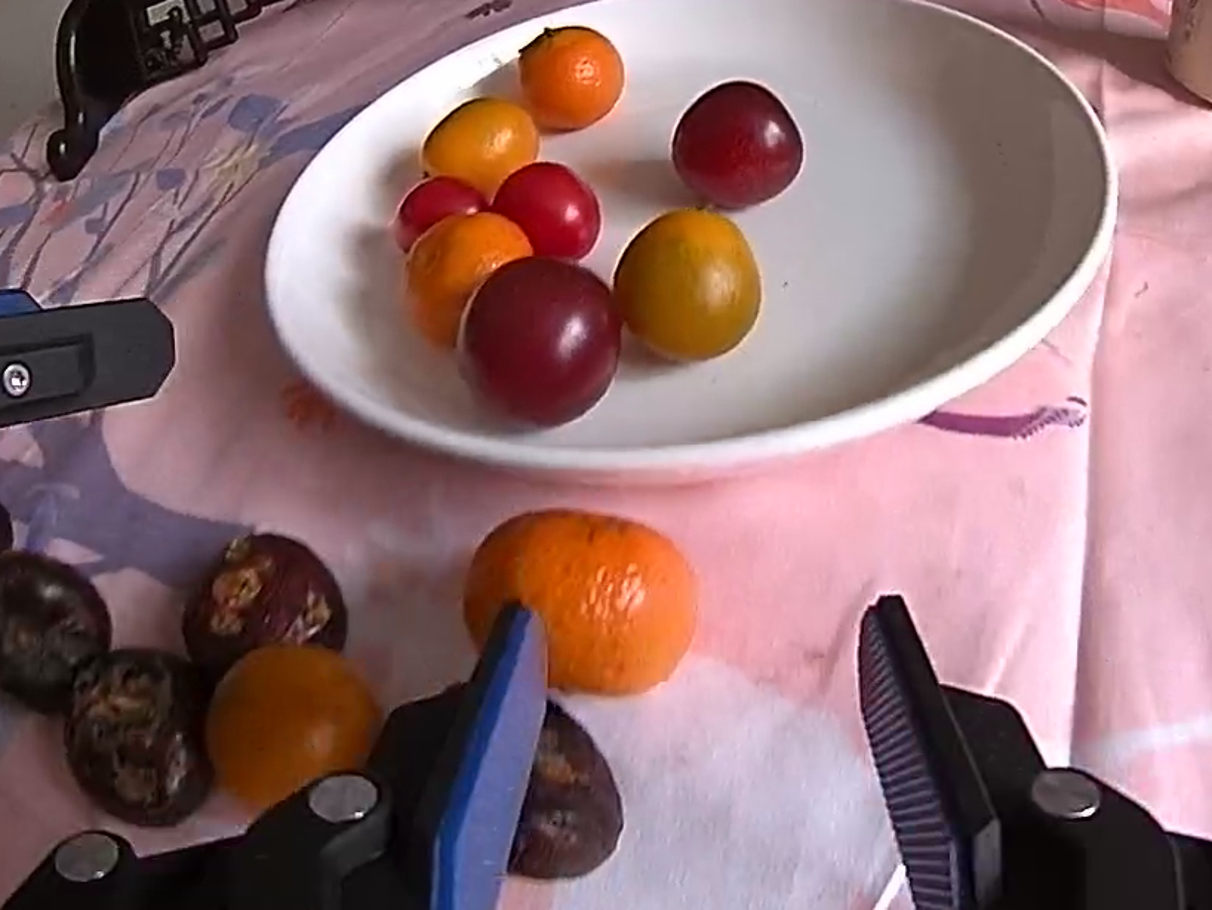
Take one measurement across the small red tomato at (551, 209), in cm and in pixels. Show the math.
Real size ≈ 3.2 cm
Edge pixels: (516, 171), (590, 250)
Size in the image = sqrt((590 - 516)^2 + (250 - 171)^2) = 108 px
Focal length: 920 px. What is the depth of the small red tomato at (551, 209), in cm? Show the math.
Depth = focal length * real size / size in the image = 920 * 3.2 / 108 = 27.3 cm
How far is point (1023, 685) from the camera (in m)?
0.167
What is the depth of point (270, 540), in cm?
19.2
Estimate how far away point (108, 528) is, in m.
0.224
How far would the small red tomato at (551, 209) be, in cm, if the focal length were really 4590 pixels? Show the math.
Depth = focal length * real size / size in the image = 4590 * 3.2 / 108 = 136.0 cm
